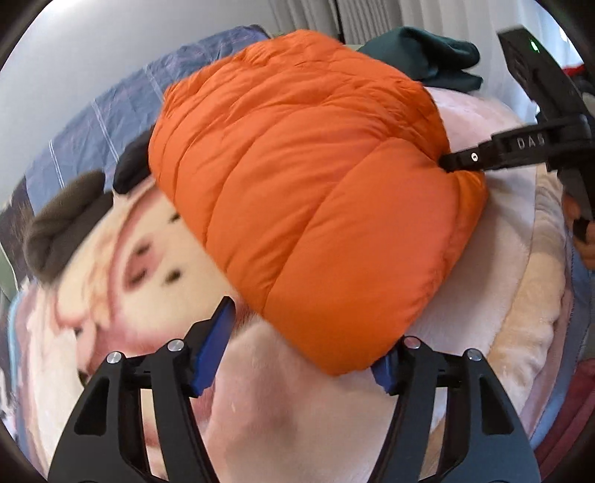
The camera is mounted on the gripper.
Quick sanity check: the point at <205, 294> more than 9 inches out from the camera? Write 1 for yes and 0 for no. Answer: 0
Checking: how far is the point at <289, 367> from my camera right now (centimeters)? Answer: 11.4
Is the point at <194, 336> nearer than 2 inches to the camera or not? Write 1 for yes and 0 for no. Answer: 0
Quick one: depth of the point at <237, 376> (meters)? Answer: 0.116
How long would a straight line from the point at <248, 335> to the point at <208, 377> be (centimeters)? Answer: 6.2
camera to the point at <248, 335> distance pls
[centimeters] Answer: 13.4
